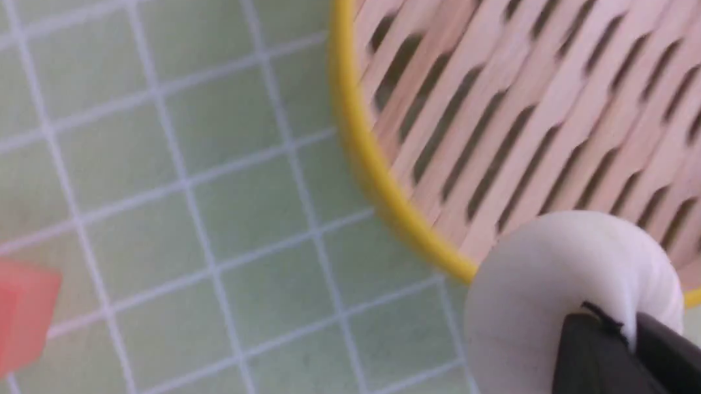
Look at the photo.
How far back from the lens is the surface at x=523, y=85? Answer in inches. It's 9.7 inches away.
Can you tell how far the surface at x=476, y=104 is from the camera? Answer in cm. I'd say 24.7 centimetres.
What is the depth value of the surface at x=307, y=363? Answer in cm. The camera is 27.0 centimetres from the surface at x=307, y=363.
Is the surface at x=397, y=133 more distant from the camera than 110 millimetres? yep
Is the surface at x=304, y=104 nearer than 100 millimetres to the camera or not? nope
